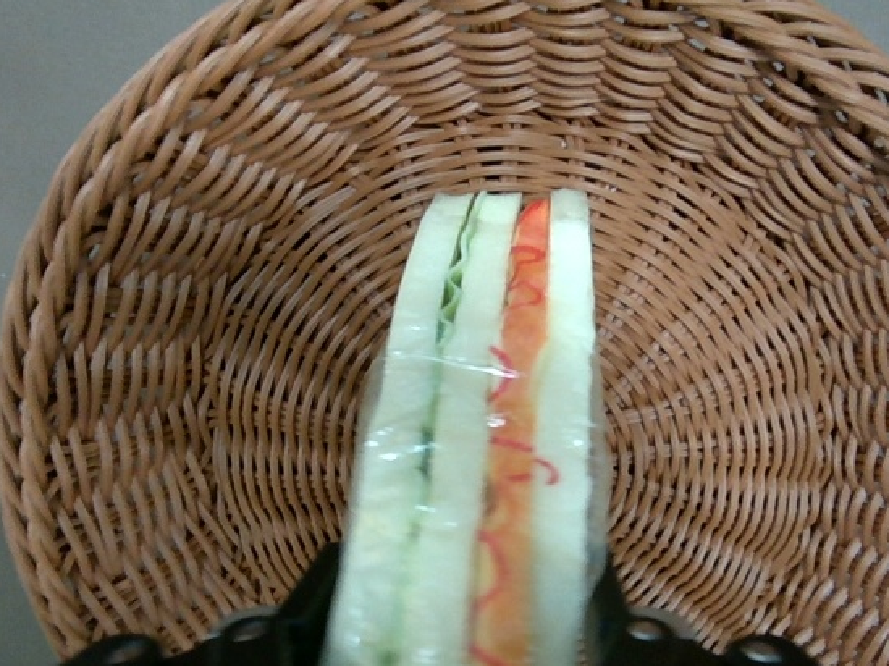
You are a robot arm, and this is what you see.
Q: Operator check: the basket seen at (770, 298) left or right of TCP? Tell me briefly.
A: Easy: right.
Q: After going 3 cm forward, am I still short of the basket seen at (770, 298)?
A: Yep
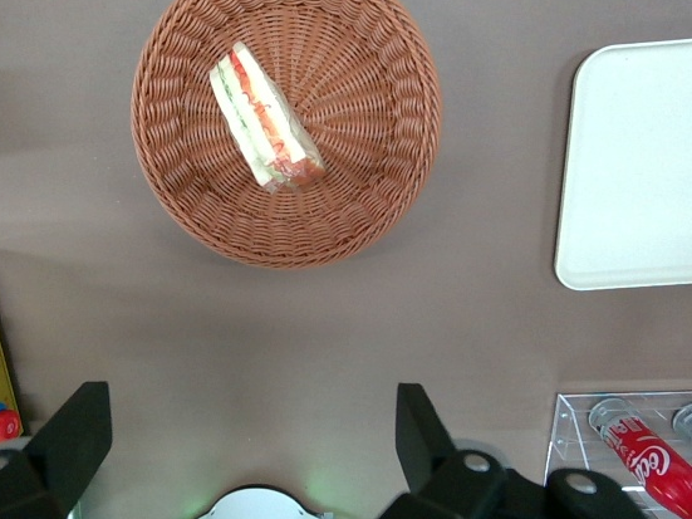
Q: Operator check: the wicker basket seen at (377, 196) left or right of TCP? Tell me briefly.
A: Easy: right.
Q: After going 20 cm forward, am I still short of the wicker basket?
A: Yep
